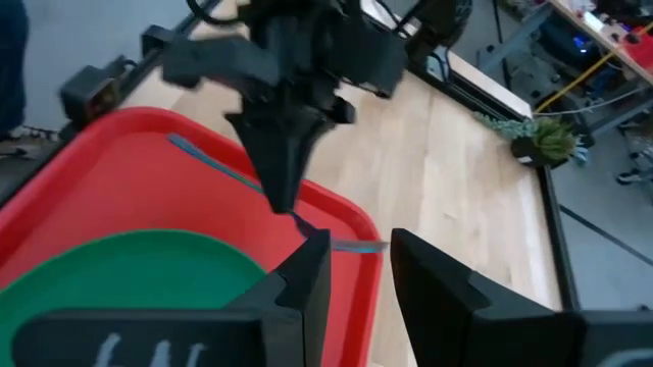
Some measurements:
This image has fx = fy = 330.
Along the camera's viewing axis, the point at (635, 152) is 3.5 m out.
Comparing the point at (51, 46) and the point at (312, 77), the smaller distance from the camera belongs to the point at (312, 77).
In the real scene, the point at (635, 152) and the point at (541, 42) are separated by 1.9 m, point to point.
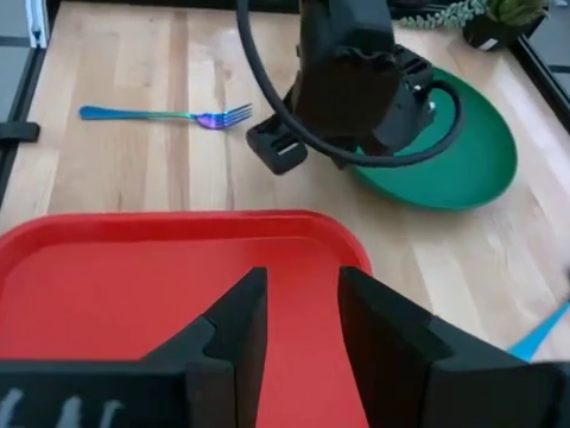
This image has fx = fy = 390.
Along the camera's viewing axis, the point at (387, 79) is 0.2 m out.
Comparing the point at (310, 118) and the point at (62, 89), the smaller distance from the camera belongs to the point at (310, 118).
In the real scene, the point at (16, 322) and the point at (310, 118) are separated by 0.3 m, point to point.
